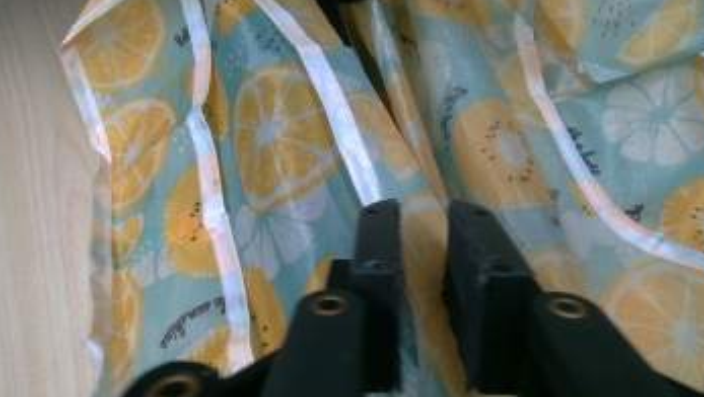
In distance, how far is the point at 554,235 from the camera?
0.432 feet

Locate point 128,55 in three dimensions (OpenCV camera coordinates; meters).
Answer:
(-0.096, -0.062, 0.197)

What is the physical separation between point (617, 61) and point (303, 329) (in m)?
0.182

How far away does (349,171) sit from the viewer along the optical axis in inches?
4.16

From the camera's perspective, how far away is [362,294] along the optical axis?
0.073 meters

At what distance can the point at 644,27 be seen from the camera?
175 millimetres

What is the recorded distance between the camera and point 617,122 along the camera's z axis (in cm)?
17.7

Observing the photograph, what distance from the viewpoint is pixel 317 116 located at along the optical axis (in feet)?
0.398

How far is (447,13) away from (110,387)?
20.2 cm

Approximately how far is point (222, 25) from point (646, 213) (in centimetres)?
17.5

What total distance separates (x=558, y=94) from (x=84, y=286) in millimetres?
224

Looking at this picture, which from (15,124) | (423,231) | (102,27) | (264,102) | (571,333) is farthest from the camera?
(15,124)

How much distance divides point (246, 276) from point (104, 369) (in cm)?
9.5

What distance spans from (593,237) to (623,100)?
0.212 feet

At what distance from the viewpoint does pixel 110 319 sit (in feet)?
0.605

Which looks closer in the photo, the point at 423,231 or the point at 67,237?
the point at 423,231

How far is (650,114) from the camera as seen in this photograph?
173 millimetres

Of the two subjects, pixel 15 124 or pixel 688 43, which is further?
pixel 15 124

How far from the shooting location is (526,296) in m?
0.070

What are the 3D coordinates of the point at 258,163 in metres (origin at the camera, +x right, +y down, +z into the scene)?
(-0.026, -0.010, 0.129)

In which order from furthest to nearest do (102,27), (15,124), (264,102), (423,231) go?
(15,124)
(102,27)
(264,102)
(423,231)

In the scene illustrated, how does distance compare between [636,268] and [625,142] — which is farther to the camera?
[625,142]

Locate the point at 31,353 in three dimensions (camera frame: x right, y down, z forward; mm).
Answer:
(-131, 64, 188)
